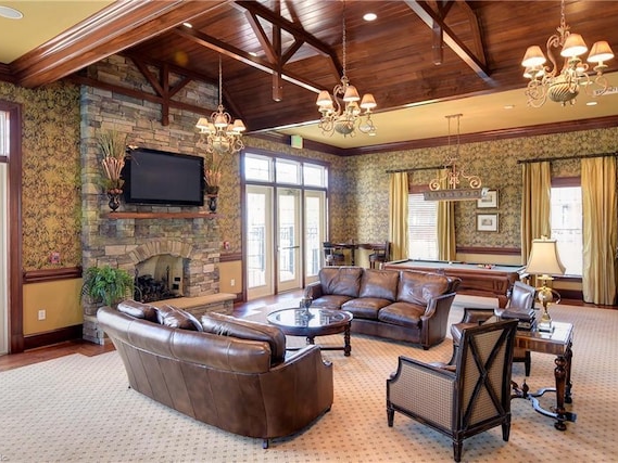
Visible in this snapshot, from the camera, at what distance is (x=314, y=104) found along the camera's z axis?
22.5 feet

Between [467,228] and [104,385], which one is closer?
[104,385]

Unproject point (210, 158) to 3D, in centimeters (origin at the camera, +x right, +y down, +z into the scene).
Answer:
(-167, -123, 713)

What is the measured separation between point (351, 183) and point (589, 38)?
6899mm

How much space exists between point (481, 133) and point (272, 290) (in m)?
5.71

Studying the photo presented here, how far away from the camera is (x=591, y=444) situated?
2949 mm

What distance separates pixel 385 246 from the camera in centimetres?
1037

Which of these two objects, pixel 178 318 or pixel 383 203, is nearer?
pixel 178 318

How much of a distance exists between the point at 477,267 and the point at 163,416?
562cm

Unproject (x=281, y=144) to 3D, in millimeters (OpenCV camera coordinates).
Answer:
(-593, -1907, 9209)

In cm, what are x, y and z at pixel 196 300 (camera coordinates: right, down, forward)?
(-175, 108, 652)

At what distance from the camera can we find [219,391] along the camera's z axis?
297 centimetres

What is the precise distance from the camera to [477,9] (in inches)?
186

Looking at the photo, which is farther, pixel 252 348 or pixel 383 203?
pixel 383 203

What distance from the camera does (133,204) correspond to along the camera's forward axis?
19.7 feet

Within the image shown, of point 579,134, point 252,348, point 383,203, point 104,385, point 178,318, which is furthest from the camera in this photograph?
point 383,203

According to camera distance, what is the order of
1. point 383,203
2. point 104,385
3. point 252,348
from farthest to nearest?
1. point 383,203
2. point 104,385
3. point 252,348

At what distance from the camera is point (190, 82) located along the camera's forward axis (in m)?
6.89

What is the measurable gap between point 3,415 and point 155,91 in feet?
15.2

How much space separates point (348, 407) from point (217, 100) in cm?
573

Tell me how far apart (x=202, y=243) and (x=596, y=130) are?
7.62 metres

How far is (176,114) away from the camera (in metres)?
6.68

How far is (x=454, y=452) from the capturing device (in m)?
2.78
